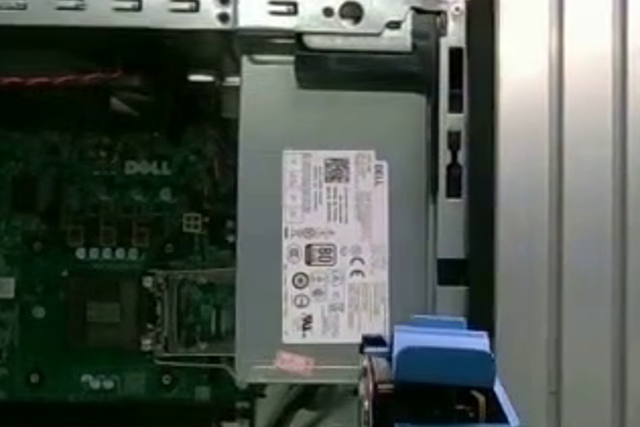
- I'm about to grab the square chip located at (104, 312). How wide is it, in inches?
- 1.6 inches
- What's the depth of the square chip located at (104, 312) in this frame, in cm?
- 45.7 centimeters
